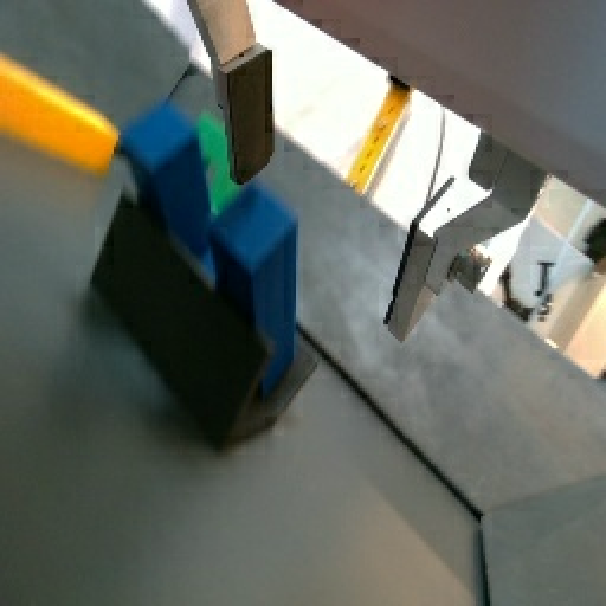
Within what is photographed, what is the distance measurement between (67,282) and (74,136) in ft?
0.667

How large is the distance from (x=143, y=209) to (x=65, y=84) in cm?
33.2

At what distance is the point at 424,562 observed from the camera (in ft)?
0.744

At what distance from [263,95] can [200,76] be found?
1.844 feet

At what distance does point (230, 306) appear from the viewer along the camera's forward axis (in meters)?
0.183

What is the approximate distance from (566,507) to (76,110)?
20.54 inches

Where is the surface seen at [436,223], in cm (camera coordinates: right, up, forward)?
(3.9, 1.7, 10.2)

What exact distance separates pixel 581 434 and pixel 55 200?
517 millimetres

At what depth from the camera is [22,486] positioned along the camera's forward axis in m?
0.113

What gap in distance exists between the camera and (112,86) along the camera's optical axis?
497 mm

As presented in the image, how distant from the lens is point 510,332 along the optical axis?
43.6 centimetres

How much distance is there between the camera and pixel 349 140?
603 mm

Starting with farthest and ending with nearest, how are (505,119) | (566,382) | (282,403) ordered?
(566,382) → (282,403) → (505,119)

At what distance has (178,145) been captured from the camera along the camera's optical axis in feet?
0.615

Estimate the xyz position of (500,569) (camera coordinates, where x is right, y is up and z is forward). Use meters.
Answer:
(0.140, -0.135, 0.250)

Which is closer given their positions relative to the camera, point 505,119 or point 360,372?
point 505,119

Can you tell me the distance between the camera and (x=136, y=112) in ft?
1.750

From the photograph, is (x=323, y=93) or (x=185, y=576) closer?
(x=185, y=576)

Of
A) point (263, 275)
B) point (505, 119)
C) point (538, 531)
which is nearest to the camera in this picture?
point (505, 119)

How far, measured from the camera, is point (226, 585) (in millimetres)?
131

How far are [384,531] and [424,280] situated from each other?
160 mm

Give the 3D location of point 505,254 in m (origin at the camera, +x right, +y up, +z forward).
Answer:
(0.305, 0.056, 0.535)

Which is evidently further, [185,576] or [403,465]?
[403,465]
